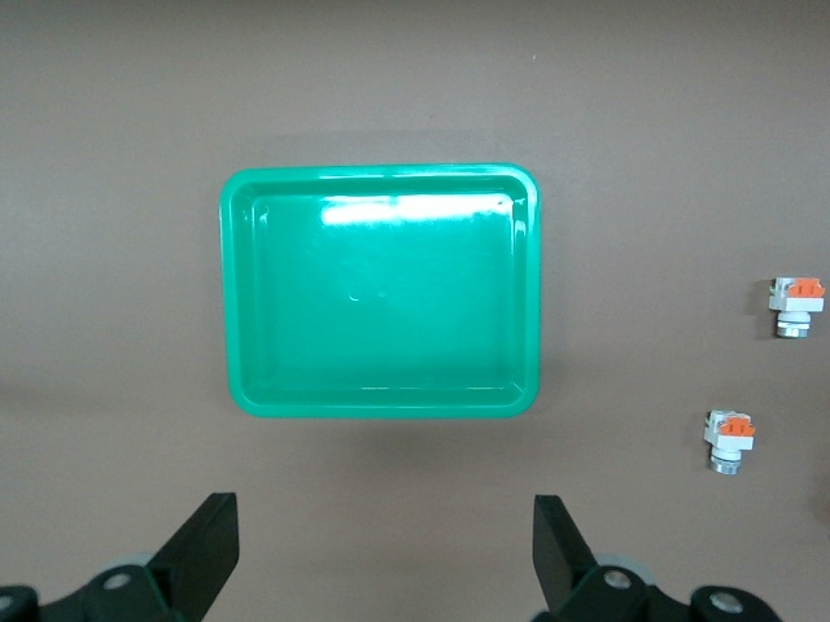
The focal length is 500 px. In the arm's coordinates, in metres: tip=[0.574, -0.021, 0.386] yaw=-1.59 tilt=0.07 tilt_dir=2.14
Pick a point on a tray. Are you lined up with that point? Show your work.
Tray: at (381, 284)
Spot straight below the gripper: (429, 328)
Gap right in the image: about -0.052 m
Gap up in the image: about 0.049 m
Image right, in the arm's axes = (cos(yaw), sin(yaw)) = (cos(-1.59), sin(-1.59)) = (-0.019, -1.000)
Image up, in the arm's axes = (-sin(yaw), cos(yaw)) = (1.000, -0.019)
Move = gap right * image right + gap up * image up = -0.052 * (-0.019, -1.000) + 0.049 * (1.000, -0.019) = (0.050, 0.051) m
Goal = tip + move = (0.574, -0.021) + (0.050, 0.051) = (0.624, 0.030) m
Distance to move = sqrt(0.050^2 + 0.051^2) = 0.071 m
Lined up (within 0.02 m)? 0.071 >= 0.02, so no
